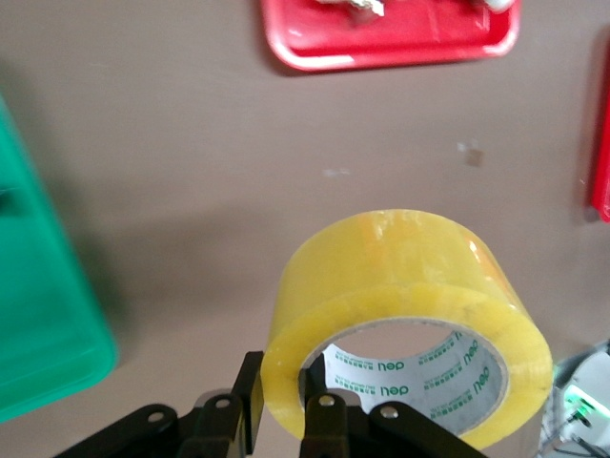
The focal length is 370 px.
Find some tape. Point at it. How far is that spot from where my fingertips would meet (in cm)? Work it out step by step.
Where the fingertips would meet: pixel (284, 373), depth: about 16.4 cm
Tape: pixel (391, 266), depth: about 11.7 cm
Ahead = object depth - fingertip depth = 11.7 - 16.4 = -4.7 cm
Right of the fingertips: about 3.7 cm
Down from the fingertips: about -5.2 cm
Distance = sqrt(ahead^2 + right^2 + down^2) = sqrt((-4.7)^2 + 3.7^2 + (-5.2)^2) = 7.9 cm
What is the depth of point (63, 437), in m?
0.422
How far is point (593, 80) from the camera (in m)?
0.593
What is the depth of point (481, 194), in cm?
56.8
